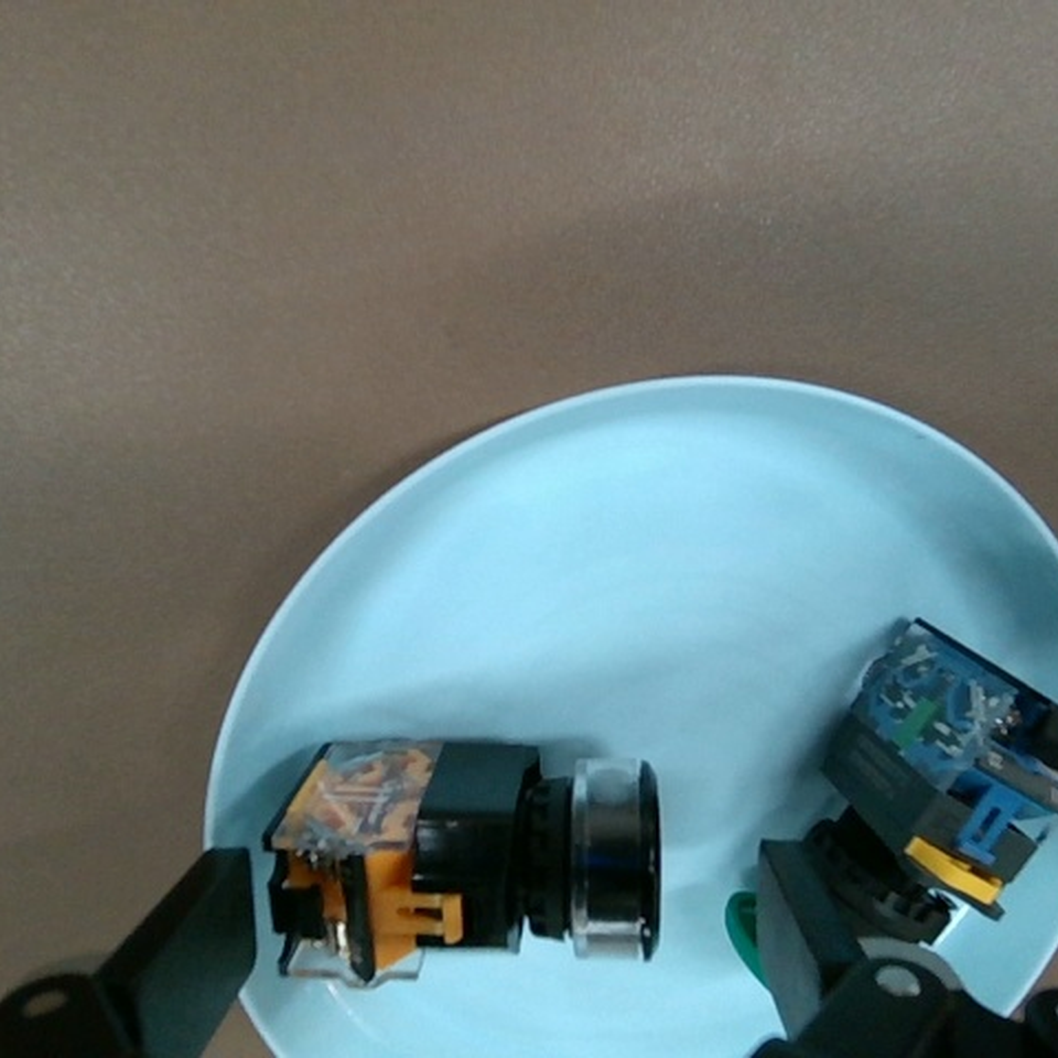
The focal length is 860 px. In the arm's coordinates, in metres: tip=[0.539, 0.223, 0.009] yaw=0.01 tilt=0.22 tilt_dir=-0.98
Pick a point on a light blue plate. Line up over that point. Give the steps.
Light blue plate: pixel (668, 552)
Where the gripper would land: (510, 861)
Offset right in the image: about 0.036 m
Offset up in the image: about 0.054 m
Image right, in the arm's axes = (cos(yaw), sin(yaw)) = (cos(0.01), sin(0.01)) = (1.000, 0.010)
Image up, in the arm's axes = (-sin(yaw), cos(yaw)) = (-0.010, 1.000)
Move = offset right * image right + offset up * image up = 0.036 * (1.000, 0.010) + 0.054 * (-0.010, 1.000) = (0.035, 0.054) m
New position = tip + move = (0.539, 0.223) + (0.035, 0.054) = (0.574, 0.277) m
Length of the move = sqrt(0.035^2 + 0.054^2) = 0.064 m
Lined up already (within 0.02 m)? 0.064 >= 0.02, so no
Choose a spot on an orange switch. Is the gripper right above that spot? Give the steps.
Orange switch: pixel (459, 860)
Where the gripper would land: (510, 861)
Offset right in the image: about -0.010 m
Offset up in the image: about 0.012 m
Image right, in the arm's axes = (cos(yaw), sin(yaw)) = (cos(0.01), sin(0.01)) = (1.000, 0.010)
Image up, in the arm's axes = (-sin(yaw), cos(yaw)) = (-0.010, 1.000)
Move = offset right * image right + offset up * image up = -0.010 * (1.000, 0.010) + 0.012 * (-0.010, 1.000) = (-0.010, 0.012) m
New position = tip + move = (0.539, 0.223) + (-0.010, 0.012) = (0.529, 0.235) m
Length of the move = sqrt((-0.010)^2 + 0.012^2) = 0.016 m
Lined up (within 0.02 m)? 0.016 < 0.02, so yes
